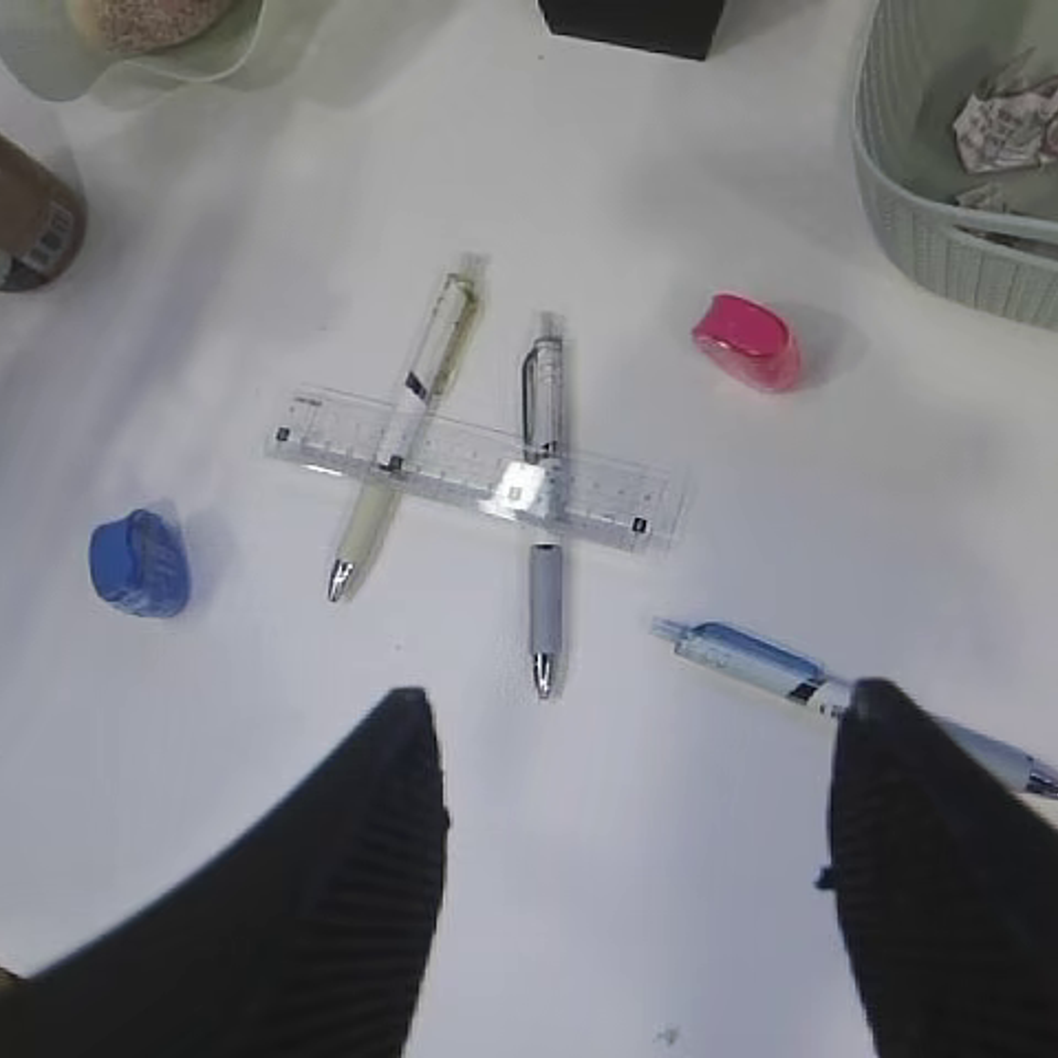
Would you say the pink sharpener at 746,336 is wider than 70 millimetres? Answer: no
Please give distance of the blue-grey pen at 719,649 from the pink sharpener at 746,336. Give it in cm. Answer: That's roughly 11.0 centimetres.
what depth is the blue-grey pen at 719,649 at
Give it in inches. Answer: It's 14.9 inches away.
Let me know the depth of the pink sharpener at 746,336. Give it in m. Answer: 0.378 metres, roughly.
